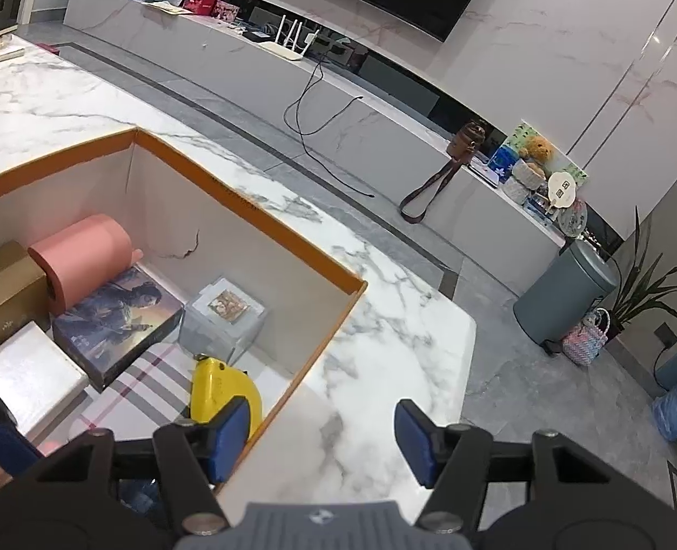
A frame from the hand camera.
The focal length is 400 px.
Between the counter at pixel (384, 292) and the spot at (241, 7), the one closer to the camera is the counter at pixel (384, 292).
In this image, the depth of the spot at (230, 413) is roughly 0.4 ft.
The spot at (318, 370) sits 1.1 ft from the camera.
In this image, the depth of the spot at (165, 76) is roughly 5.6 ft.
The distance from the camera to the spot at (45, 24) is 5.8 ft.
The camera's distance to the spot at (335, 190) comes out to 5.0 ft.
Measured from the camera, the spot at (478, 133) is 4.9 ft away.
